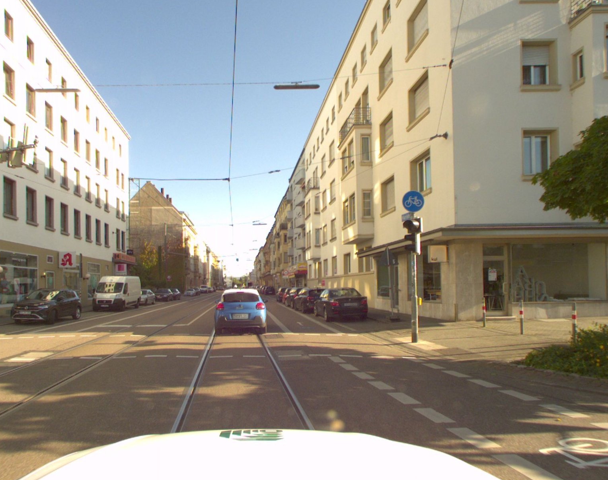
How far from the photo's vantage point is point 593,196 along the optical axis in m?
8.51

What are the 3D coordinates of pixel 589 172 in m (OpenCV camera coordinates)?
(5.25, -1.18, 8.40)

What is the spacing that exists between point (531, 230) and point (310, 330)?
26.4 feet

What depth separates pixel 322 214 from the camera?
1494 inches

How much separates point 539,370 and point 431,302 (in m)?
9.18

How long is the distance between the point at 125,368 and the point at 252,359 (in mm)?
2546

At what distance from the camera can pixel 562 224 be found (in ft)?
51.4

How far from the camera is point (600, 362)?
7.04 meters

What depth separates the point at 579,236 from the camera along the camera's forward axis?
619 inches

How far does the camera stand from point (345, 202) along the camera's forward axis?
26.6m

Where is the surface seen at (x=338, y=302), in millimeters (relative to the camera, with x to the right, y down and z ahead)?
(1327, 2678, 16744)

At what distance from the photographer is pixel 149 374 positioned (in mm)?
6150

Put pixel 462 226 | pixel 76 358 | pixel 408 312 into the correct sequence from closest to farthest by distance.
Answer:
pixel 76 358 < pixel 462 226 < pixel 408 312

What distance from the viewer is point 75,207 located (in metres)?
26.6

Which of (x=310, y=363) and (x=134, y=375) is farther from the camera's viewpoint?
(x=310, y=363)

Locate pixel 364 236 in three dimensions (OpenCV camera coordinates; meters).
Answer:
(3.25, -0.13, 23.39)

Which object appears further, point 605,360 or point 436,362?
point 436,362

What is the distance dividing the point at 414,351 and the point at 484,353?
1.44 meters

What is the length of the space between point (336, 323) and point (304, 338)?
5.40 meters

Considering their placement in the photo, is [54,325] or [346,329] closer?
[346,329]

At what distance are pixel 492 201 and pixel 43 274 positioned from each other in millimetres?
23502

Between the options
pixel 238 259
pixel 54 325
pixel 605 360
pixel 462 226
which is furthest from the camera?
pixel 238 259

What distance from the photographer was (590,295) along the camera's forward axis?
16654 mm
